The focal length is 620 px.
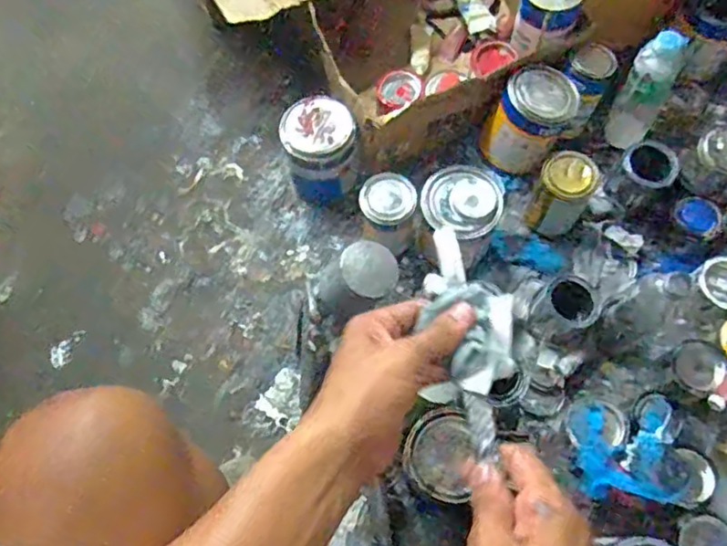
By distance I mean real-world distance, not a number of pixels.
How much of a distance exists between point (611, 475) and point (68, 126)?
0.974 metres

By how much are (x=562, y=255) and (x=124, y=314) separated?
63.8cm

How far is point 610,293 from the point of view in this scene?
0.865 m

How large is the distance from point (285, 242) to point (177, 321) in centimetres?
19.2

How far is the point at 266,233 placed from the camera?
92.6 cm

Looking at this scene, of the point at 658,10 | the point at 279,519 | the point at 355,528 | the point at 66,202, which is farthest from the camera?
the point at 66,202

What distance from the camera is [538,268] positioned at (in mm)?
898

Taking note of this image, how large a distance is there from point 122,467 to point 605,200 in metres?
0.749

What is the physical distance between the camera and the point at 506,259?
906 millimetres

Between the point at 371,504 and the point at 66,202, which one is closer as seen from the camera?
the point at 371,504

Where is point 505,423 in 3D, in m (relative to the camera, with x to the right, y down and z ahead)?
(0.190, 0.200, 0.822)

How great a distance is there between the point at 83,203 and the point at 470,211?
24.22 inches

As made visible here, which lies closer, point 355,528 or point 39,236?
point 355,528

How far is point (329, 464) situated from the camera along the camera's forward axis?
0.363m

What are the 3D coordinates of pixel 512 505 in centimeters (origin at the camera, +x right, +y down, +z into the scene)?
(8.8, 13.8, 36.5)

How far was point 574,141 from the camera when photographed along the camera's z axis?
0.883 metres

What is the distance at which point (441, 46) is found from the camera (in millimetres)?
1033

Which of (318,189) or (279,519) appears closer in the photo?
(279,519)

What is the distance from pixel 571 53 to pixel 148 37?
28.23 inches

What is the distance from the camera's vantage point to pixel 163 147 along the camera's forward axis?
1019 millimetres

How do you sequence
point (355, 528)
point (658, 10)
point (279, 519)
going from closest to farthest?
point (279, 519)
point (355, 528)
point (658, 10)

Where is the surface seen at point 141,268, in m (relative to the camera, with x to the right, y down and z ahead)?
(-0.328, -0.006, 0.911)

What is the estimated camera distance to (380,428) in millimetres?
379
